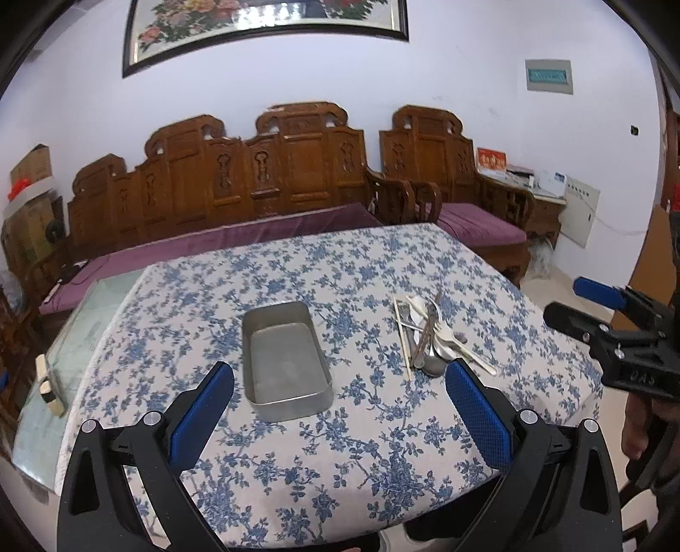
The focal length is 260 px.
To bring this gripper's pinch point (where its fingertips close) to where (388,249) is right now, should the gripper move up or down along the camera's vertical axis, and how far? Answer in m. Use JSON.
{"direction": "up", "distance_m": 0.151}

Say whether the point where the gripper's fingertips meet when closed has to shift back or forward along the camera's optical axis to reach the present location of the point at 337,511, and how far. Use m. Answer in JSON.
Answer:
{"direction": "forward", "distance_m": 0.096}

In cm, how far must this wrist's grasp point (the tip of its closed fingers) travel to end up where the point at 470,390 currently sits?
6.7

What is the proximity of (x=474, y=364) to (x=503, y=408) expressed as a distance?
0.39 metres

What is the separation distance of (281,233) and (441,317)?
2.922ft

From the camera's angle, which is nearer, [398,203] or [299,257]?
[299,257]

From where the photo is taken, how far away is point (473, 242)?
3.526 feet

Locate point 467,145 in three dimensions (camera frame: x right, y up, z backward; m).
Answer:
(0.887, 0.992, -1.457)

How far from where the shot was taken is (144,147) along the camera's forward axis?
1.07 meters

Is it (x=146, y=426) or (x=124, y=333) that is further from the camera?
(x=124, y=333)

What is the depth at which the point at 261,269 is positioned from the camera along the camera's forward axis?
69.5 cm

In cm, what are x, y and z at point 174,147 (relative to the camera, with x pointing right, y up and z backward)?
(-95.8, 81.5, -112.4)

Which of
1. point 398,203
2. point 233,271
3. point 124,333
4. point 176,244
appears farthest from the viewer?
point 176,244

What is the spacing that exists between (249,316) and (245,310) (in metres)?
0.09

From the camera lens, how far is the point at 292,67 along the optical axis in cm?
107.0

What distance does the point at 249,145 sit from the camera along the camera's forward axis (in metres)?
1.24

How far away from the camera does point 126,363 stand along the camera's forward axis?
401mm

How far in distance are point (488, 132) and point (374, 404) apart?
2.00m

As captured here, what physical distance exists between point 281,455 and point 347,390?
14.3 centimetres

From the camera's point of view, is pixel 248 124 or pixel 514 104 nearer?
pixel 248 124

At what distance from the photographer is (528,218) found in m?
1.15

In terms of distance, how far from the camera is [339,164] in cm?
138.4

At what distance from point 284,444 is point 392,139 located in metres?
1.61

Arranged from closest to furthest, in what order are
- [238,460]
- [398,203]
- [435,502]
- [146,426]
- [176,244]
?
[146,426], [435,502], [238,460], [398,203], [176,244]

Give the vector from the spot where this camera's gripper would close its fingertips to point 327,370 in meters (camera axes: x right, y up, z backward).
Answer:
(-0.017, -0.088, -0.247)

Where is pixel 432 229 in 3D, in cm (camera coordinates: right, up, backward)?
(34.0, 21.7, -89.7)

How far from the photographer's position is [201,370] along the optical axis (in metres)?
0.41
